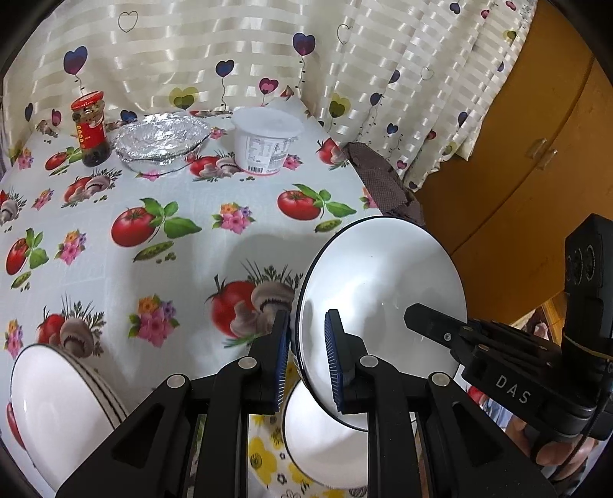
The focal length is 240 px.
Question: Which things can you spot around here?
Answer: I can see white dishes, a small jar with a red lid, crumpled foil, a white plastic tub, a dark folded cloth, a patterned tablecloth, a heart-print curtain and a black gripper.

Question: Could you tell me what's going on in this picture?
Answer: A black gripper is holding a white, plate-like dish above a table covered with a tomato-and-mushroom patterned cloth, with other white dishes, a jar, foil and a tub nearby.

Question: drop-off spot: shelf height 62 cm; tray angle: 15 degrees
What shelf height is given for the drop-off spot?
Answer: The shelf height given for the drop-off spot is 62 cm.

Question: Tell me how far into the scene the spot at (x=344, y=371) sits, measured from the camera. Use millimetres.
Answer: Roughly 74 millimeters

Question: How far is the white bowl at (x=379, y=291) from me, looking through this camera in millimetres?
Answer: Roughly 163 millimeters

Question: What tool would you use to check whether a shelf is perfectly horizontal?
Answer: A spirit level.

